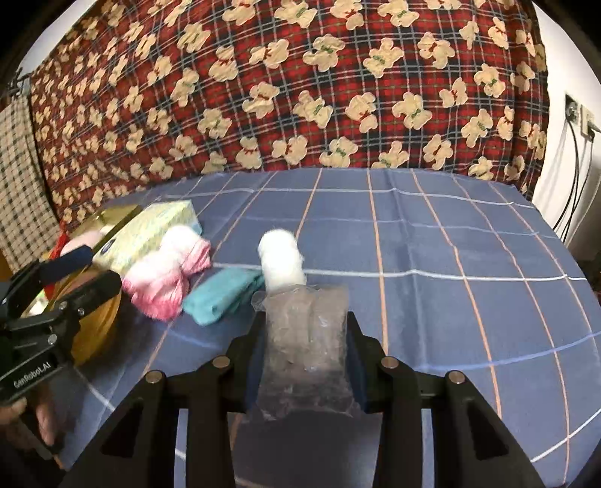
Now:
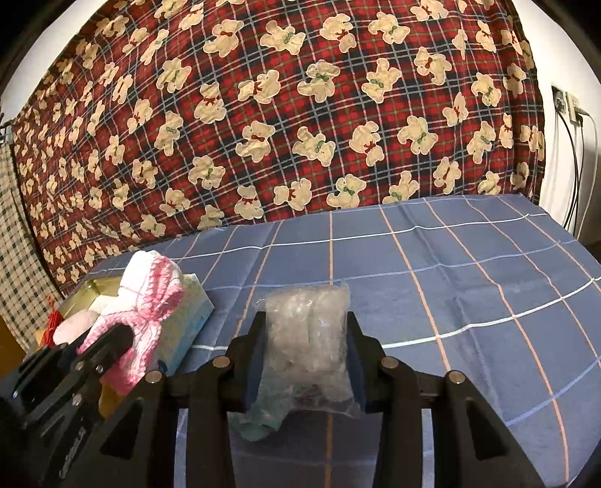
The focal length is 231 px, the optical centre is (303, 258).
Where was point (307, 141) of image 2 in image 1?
[307, 103]
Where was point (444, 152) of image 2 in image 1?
[437, 130]
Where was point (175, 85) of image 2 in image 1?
[194, 46]
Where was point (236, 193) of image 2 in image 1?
[239, 144]
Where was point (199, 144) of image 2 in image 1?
[211, 98]
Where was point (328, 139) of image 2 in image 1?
[326, 104]
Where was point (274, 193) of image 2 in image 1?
[272, 147]
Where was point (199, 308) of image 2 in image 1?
hidden
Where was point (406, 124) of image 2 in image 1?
[402, 99]
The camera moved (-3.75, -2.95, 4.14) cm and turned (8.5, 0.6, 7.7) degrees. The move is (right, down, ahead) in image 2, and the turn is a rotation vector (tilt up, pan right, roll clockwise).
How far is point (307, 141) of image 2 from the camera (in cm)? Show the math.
Same point in image 1: (307, 103)
Lens distortion: too large to triangulate
Estimated depth: about 34.9 cm
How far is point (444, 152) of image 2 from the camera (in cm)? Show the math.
Same point in image 1: (437, 130)
Lens distortion: too large to triangulate
Estimated depth: about 32.7 cm
